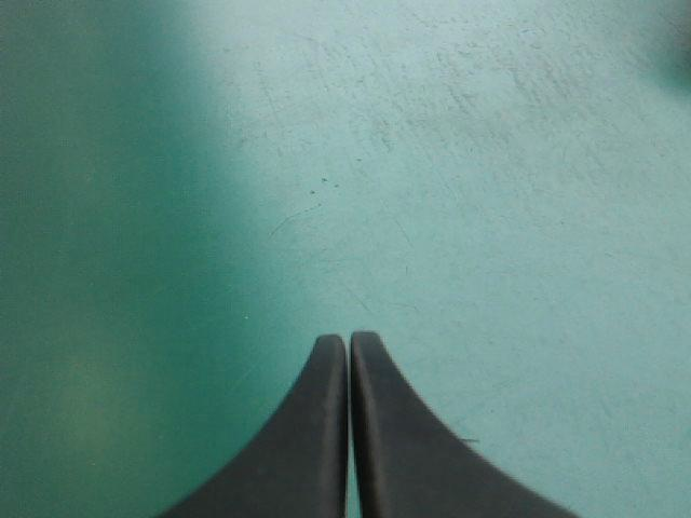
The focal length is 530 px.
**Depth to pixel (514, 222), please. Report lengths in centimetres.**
32.4 centimetres

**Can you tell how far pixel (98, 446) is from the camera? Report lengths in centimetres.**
25.7 centimetres

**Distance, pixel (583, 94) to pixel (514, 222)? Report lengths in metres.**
0.143 metres

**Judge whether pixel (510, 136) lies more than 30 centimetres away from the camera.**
yes

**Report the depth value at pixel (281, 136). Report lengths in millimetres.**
397 millimetres

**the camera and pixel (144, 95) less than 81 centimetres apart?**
yes

